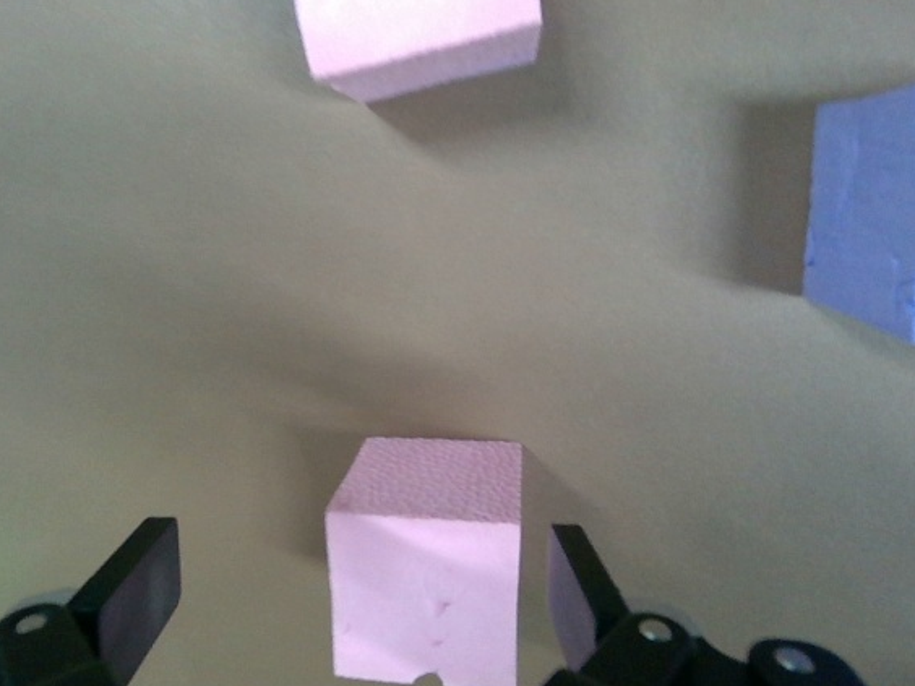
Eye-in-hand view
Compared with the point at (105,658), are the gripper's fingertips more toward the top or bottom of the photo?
top
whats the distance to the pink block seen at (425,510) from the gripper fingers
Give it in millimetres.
~32 mm
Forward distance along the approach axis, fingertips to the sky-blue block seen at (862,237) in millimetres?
~16 mm
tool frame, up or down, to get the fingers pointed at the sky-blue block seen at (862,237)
up
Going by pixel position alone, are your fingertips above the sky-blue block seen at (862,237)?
no
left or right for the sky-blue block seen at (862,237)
right
